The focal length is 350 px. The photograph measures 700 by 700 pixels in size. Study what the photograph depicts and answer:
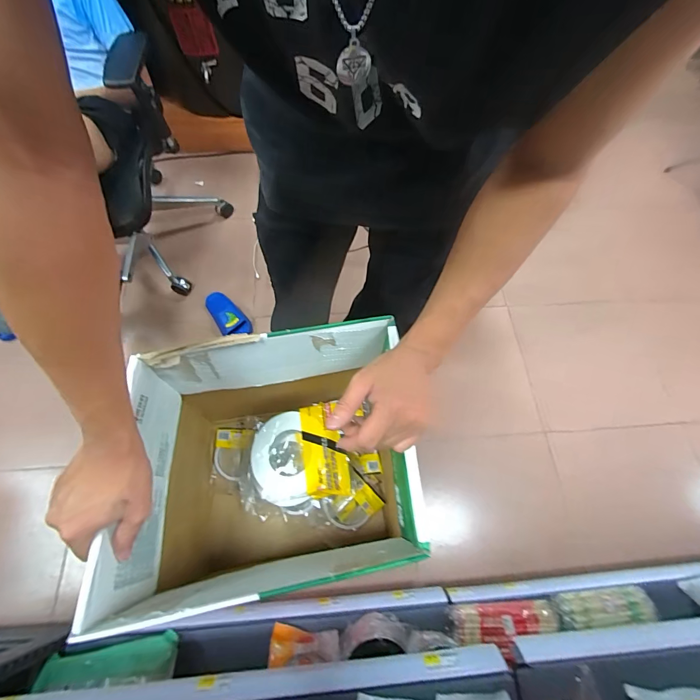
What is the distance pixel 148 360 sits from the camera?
0.420 metres

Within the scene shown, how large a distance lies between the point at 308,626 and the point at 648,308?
2133 millimetres

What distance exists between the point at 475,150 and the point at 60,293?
46.5 centimetres

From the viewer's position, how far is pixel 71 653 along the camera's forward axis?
780mm

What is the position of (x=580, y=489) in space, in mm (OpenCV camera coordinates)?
(993, 599, 1516)

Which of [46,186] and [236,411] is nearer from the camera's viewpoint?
[46,186]

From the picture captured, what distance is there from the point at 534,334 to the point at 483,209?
1961 mm

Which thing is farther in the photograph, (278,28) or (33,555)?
(33,555)

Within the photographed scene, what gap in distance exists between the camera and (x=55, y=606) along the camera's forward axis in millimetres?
980

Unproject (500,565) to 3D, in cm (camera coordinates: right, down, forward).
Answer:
(44.2, 63.5, 103.5)

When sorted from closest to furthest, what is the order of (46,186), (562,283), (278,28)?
(46,186)
(278,28)
(562,283)

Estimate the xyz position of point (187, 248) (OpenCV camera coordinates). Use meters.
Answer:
(-0.651, -0.409, 1.409)

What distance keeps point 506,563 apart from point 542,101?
1.183m

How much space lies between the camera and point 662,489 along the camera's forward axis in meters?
1.371

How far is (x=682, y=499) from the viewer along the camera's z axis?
1.297m

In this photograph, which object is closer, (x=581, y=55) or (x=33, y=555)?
(x=581, y=55)

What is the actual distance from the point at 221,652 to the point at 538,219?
0.978 metres

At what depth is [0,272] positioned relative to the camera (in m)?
0.215

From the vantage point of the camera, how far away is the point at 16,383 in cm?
138.3

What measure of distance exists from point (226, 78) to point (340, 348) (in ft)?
4.719

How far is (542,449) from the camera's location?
1.178 m

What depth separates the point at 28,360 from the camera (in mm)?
1455

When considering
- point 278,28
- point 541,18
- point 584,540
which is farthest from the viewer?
point 584,540
